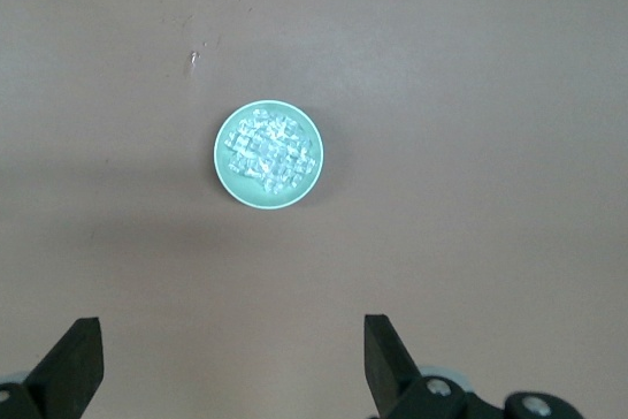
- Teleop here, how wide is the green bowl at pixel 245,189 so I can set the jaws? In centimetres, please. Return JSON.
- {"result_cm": 13.6}
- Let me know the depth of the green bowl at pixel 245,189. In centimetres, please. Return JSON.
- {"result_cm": 57.8}
